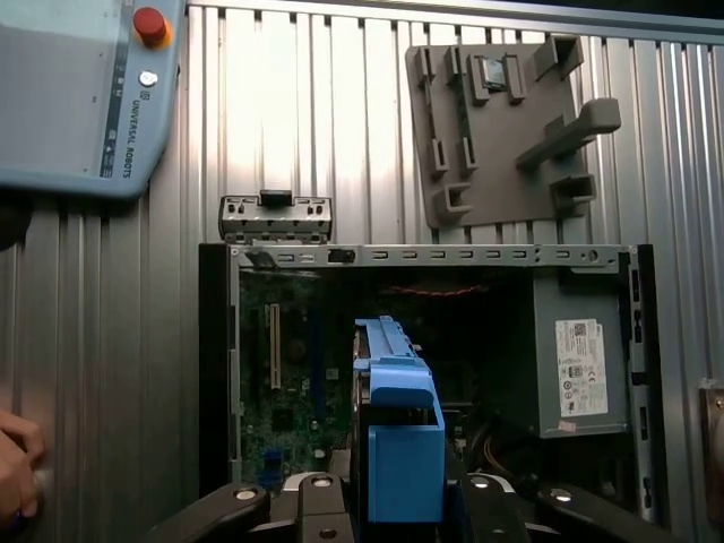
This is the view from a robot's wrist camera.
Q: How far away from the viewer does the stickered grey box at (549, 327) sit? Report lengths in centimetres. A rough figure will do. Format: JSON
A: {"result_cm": 36}
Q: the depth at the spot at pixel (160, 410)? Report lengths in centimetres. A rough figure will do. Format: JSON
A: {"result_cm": 46}
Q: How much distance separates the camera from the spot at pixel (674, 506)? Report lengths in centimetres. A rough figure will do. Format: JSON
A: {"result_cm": 54}
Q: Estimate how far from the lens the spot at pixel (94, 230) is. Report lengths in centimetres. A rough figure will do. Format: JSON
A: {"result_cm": 46}
